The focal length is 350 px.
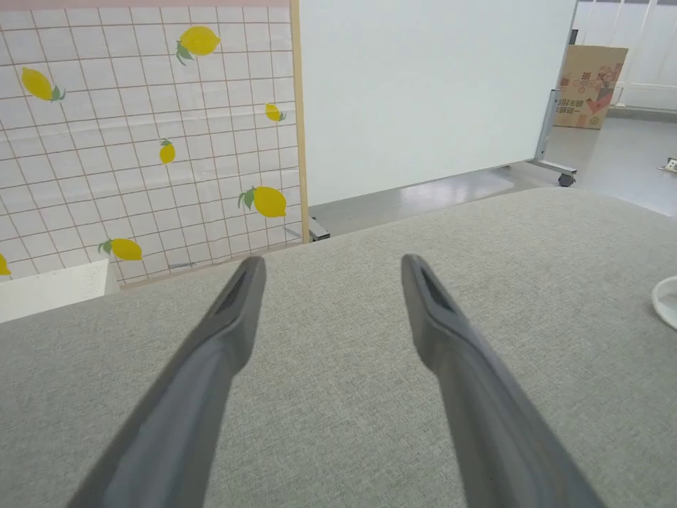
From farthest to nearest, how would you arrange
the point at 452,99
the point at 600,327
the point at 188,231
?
the point at 452,99 > the point at 188,231 > the point at 600,327

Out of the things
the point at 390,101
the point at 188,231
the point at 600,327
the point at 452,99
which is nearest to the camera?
the point at 600,327

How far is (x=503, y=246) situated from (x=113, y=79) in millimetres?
693

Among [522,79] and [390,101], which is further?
[522,79]

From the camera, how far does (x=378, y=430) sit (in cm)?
19.1

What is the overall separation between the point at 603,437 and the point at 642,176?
70.61 inches

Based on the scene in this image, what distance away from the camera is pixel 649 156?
1694 mm

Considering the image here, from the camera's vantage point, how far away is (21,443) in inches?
6.92

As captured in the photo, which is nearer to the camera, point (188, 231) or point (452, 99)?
point (188, 231)

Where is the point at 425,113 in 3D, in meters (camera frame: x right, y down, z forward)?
(0.292, -0.475, 1.159)

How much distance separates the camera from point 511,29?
1160mm

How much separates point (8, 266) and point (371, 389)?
81.4cm

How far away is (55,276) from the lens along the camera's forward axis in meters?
0.675

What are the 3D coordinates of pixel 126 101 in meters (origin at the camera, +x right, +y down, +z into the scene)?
(-0.400, -0.287, 0.608)

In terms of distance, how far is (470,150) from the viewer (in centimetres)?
134.3

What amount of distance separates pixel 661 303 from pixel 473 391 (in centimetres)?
32.7

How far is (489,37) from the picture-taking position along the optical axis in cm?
113.3

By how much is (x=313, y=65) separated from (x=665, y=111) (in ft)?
8.596

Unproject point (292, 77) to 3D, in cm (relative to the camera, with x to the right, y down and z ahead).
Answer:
(-10.2, -39.0, 73.6)

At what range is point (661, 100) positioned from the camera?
7.331 feet

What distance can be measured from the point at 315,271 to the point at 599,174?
5.537 ft

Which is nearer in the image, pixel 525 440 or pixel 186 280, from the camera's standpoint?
pixel 525 440

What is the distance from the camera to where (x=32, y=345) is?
24.3 centimetres
